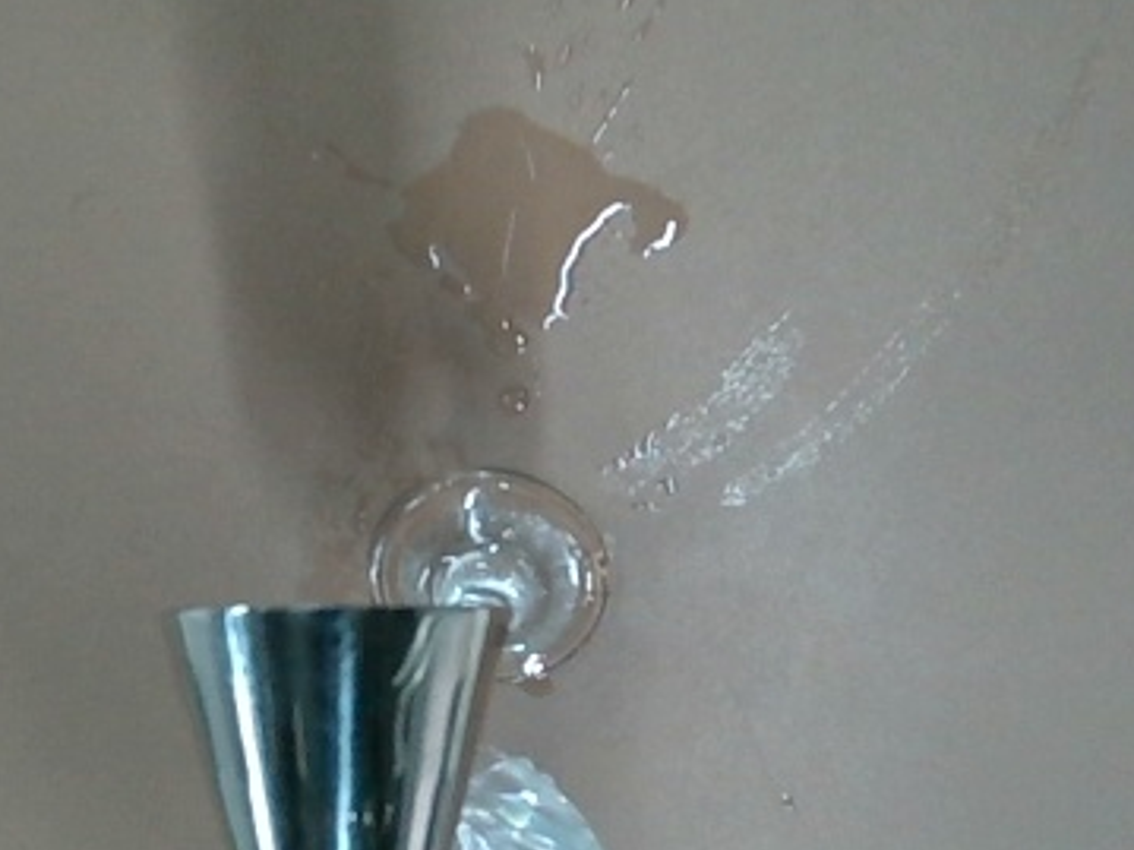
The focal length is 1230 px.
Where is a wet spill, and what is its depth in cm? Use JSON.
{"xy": [522, 210], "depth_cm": 29.8}
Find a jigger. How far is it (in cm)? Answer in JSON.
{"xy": [336, 794], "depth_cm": 12.8}
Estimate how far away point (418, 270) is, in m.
0.309
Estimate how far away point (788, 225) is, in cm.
29.2
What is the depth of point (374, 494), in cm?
34.5
